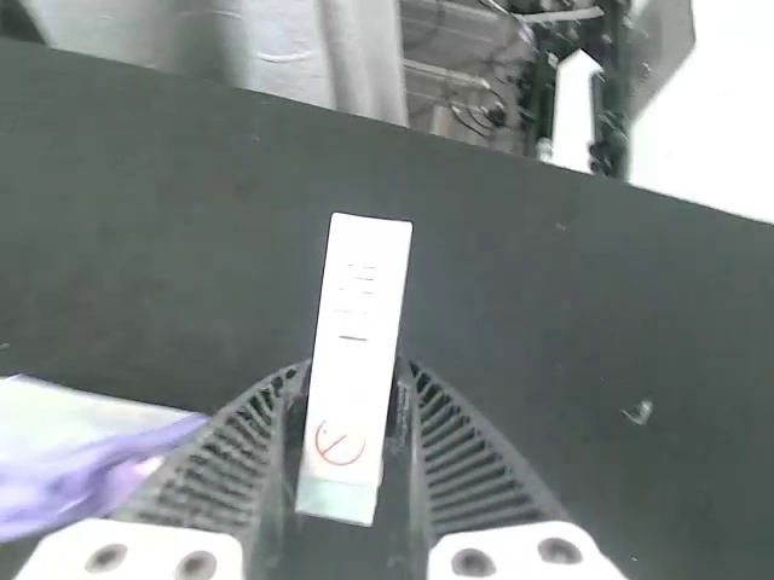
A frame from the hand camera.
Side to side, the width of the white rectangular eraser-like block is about 1.7 centimetres.
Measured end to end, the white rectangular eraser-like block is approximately 6.6 centimetres.
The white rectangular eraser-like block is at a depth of 12.1 centimetres.
